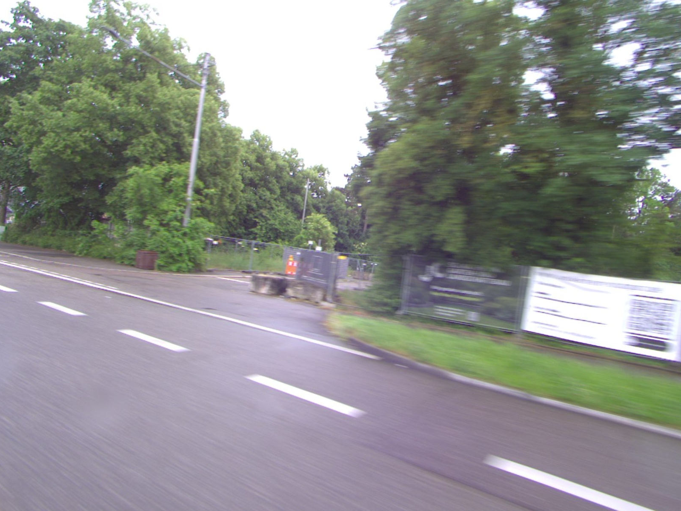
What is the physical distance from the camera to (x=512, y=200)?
431 inches

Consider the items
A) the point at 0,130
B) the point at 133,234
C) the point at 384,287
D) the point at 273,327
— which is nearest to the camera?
the point at 273,327

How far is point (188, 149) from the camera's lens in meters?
24.3

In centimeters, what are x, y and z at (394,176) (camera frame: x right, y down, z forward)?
(141, -197, 1090)

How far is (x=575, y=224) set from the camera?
11081 millimetres

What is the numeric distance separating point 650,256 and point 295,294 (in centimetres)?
1179

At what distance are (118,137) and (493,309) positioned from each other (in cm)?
2032

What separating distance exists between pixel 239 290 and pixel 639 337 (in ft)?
43.8

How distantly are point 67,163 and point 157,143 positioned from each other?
446 centimetres

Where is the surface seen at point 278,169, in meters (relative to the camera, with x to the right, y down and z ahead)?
(-7.66, -10.29, 52.82)

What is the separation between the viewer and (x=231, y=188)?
31.3m

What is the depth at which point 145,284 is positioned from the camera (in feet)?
48.3

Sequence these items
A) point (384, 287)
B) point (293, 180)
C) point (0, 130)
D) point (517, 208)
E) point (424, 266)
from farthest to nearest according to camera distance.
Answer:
point (293, 180) > point (0, 130) > point (384, 287) > point (424, 266) > point (517, 208)

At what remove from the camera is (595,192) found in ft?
32.4

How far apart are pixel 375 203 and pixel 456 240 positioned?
252 cm

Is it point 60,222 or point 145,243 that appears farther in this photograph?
point 60,222

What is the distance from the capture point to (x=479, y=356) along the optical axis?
25.0 feet

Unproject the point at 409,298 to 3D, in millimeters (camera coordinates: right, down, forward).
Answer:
(2161, 1301, 13047)

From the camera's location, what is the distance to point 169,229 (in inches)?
855

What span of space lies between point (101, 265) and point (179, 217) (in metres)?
4.72

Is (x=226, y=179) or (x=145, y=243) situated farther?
(x=226, y=179)

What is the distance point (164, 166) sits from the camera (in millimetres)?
23482
